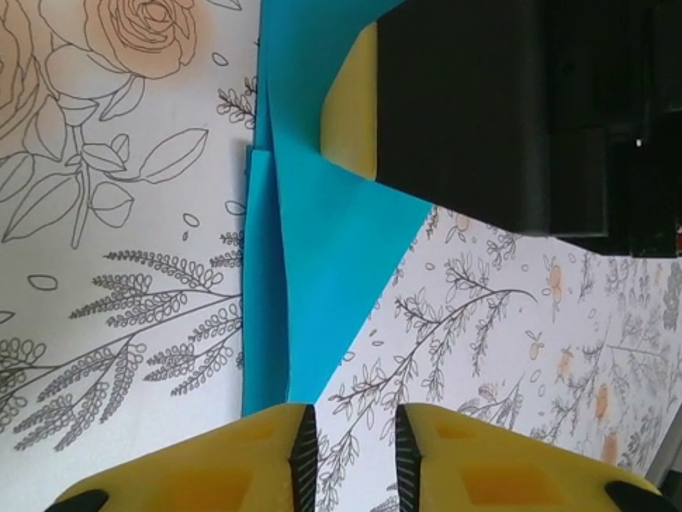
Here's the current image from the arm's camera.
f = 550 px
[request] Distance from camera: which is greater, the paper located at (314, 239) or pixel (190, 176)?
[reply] The paper located at (314, 239)
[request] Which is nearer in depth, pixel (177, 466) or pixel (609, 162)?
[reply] Pixel (177, 466)
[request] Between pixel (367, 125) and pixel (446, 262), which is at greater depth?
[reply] Pixel (446, 262)
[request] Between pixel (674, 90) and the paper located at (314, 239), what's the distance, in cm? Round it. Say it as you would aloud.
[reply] Nine centimetres
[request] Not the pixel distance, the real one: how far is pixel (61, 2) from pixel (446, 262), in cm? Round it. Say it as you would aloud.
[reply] Fifteen centimetres
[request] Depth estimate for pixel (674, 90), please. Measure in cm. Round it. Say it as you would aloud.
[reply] Nine centimetres
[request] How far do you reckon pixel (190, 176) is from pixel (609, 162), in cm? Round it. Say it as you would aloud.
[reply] Nine centimetres
